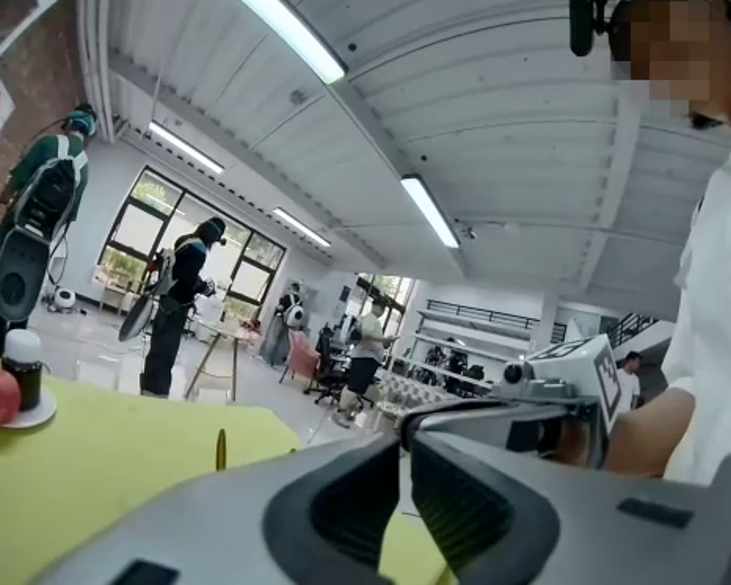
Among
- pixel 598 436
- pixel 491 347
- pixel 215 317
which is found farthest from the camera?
pixel 215 317

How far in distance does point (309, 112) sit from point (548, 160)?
212.6 cm

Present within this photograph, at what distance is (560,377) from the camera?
0.446 feet

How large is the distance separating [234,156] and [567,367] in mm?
3644

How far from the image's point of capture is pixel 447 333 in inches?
145.13

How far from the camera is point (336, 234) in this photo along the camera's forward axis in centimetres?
411.9

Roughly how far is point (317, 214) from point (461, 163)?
2.399 metres

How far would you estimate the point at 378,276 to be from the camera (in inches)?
181.60

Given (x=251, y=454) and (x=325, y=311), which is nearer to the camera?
(x=251, y=454)

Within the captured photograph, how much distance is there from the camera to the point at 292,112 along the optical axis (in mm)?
2043

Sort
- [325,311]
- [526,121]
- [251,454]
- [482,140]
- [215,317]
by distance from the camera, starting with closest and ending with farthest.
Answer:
[251,454] → [526,121] → [482,140] → [215,317] → [325,311]

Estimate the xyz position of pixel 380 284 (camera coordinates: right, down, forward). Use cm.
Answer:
(28.6, -15.7, 461.9)

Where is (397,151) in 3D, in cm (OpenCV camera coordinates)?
(26.6, -132.8, 206.0)

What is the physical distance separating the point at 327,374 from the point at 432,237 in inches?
97.69

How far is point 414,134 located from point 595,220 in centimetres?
192.2

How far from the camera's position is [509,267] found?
324.5cm

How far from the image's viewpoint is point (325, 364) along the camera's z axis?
3195 mm

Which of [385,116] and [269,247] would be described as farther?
[269,247]

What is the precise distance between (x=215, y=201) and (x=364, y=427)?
472.3 centimetres

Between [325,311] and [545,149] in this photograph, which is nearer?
[545,149]

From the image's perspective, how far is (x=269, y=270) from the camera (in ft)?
16.159

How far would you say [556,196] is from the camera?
1.722m

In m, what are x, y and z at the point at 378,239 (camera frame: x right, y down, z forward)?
(0.221, -0.933, 4.103)
